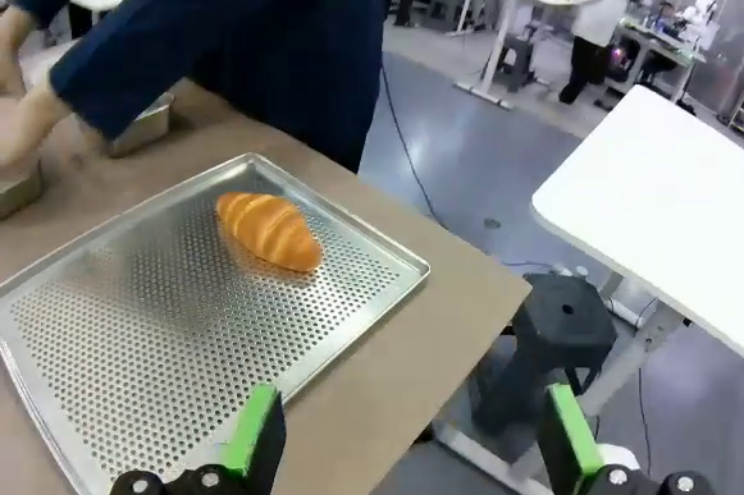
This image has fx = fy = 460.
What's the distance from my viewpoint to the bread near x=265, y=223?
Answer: From where the picture was taken, the bread near x=265, y=223 is about 452 millimetres away.
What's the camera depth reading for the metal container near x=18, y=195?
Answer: The distance from the camera to the metal container near x=18, y=195 is 424 millimetres.
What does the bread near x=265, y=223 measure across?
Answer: The true width of the bread near x=265, y=223 is 66 millimetres.
